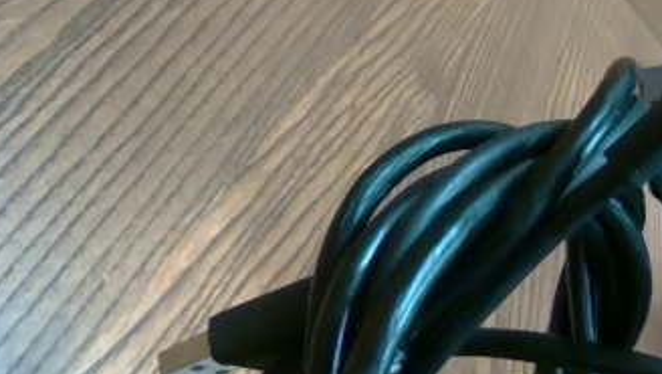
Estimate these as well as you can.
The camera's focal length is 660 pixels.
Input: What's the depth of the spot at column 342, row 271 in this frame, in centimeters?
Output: About 9.0 centimeters from the camera.
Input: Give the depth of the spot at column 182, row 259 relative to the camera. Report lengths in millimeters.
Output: Around 273 millimeters.
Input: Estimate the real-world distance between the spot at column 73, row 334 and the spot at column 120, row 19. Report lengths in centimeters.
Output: Best guess: 15.3 centimeters.
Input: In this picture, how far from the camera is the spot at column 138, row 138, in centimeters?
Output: I'd say 28.7 centimeters.
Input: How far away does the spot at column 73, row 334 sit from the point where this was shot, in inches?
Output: About 9.1 inches.
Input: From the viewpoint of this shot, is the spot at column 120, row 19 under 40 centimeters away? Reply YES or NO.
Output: YES.
